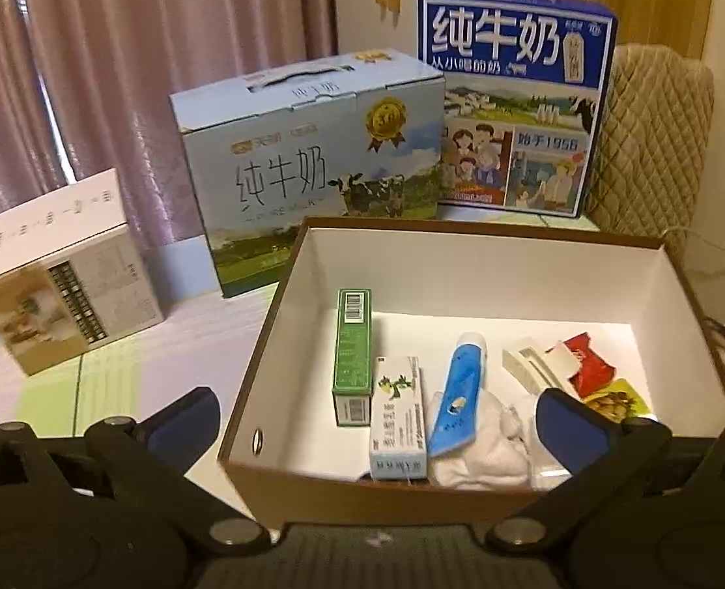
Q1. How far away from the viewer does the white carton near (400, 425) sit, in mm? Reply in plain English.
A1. The depth of the white carton near (400, 425) is 349 millimeters.

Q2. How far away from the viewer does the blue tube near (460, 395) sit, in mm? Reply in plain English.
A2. The depth of the blue tube near (460, 395) is 385 millimeters.

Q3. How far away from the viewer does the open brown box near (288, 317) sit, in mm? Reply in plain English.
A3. The depth of the open brown box near (288, 317) is 390 millimeters.

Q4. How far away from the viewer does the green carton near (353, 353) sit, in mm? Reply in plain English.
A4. The depth of the green carton near (353, 353) is 396 millimeters.

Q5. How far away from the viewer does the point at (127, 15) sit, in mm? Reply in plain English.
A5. The depth of the point at (127, 15) is 994 millimeters.

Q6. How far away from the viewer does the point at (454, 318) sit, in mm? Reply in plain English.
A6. The depth of the point at (454, 318) is 494 millimeters.

